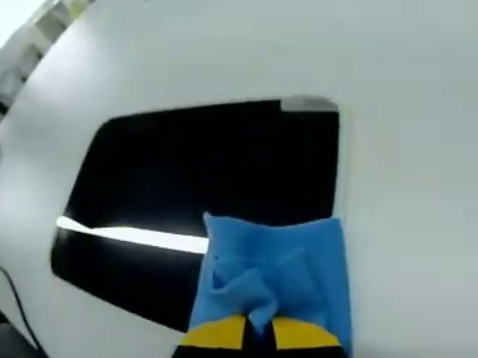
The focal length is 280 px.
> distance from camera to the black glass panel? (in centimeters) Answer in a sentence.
From the viewpoint of this photo, the black glass panel is 16.3 centimetres away.
